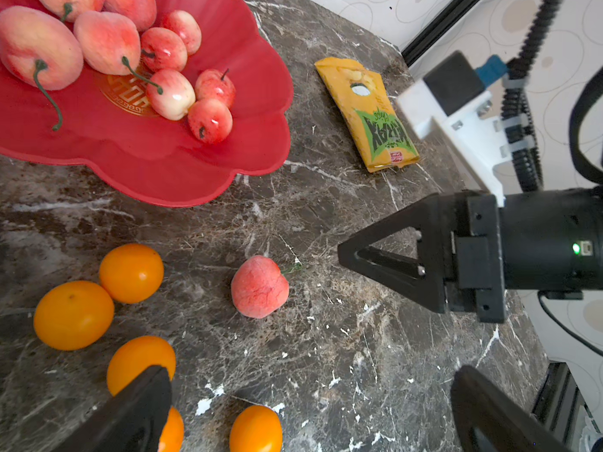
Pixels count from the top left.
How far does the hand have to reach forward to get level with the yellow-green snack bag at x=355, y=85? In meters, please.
0.414 meters.

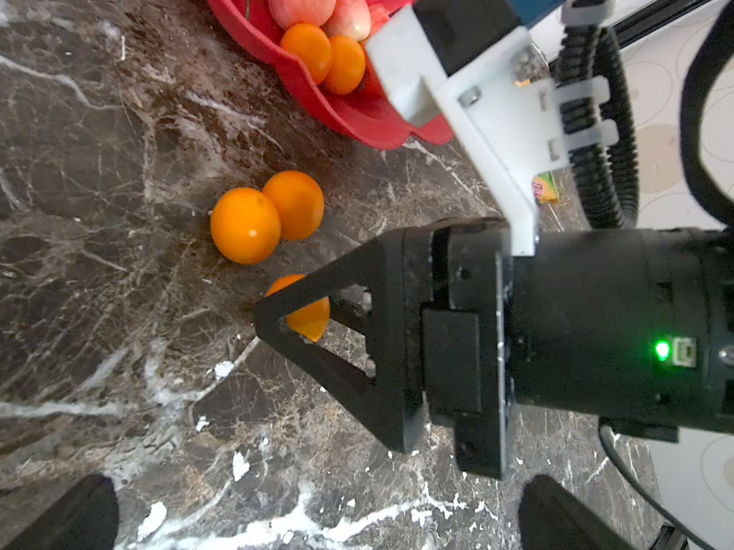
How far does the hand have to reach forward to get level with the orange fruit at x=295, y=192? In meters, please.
0.136 meters.

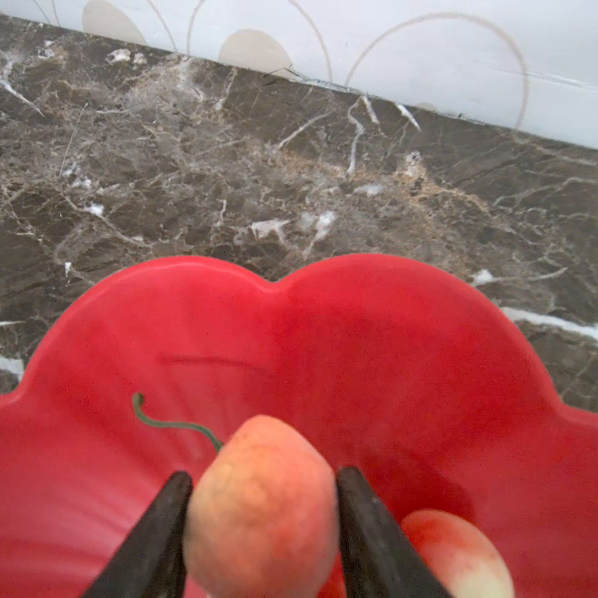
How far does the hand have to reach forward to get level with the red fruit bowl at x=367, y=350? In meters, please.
0.034 meters.

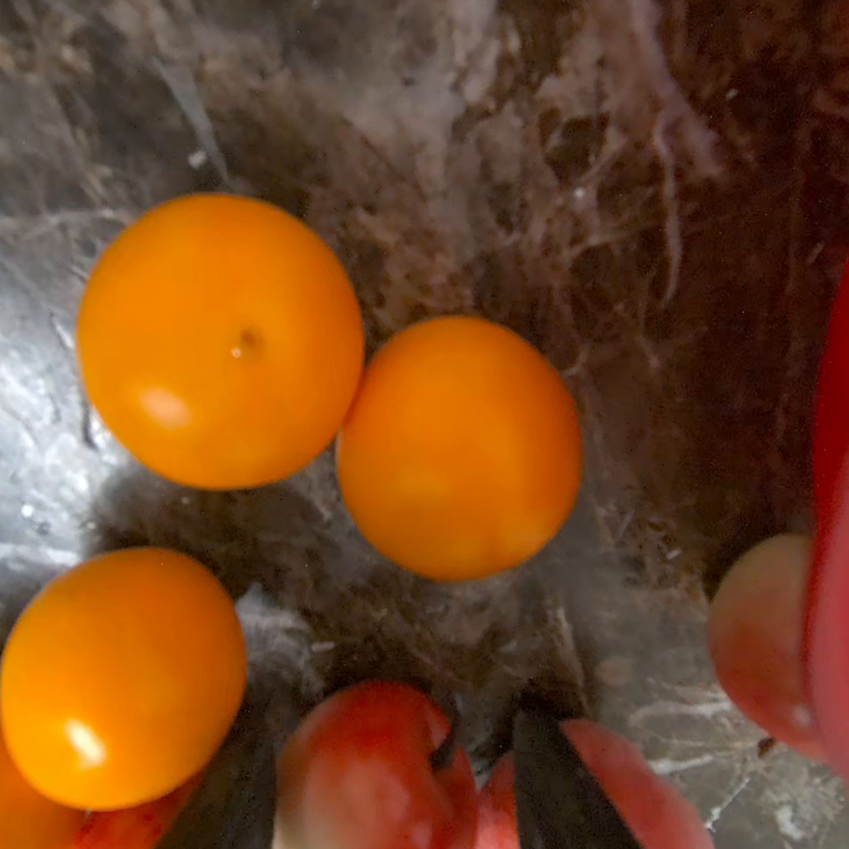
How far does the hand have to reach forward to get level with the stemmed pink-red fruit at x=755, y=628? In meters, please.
0.013 meters.

